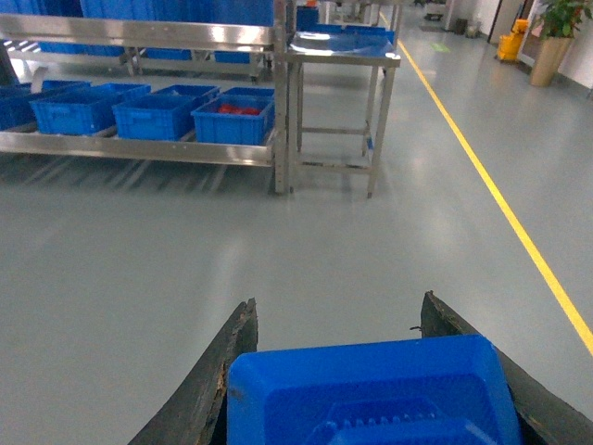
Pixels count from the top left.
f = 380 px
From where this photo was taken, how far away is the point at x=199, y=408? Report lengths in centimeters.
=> 6.1 centimeters or so.
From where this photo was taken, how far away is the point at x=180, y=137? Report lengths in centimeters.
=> 199.0 centimeters or so.
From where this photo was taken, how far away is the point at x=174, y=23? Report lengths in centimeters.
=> 155.5 centimeters or so.
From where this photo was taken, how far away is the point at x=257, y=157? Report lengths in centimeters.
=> 191.4 centimeters or so.
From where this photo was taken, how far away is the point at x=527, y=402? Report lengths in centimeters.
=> 6.2 centimeters or so.
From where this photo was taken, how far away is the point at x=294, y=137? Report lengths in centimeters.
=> 203.7 centimeters or so.
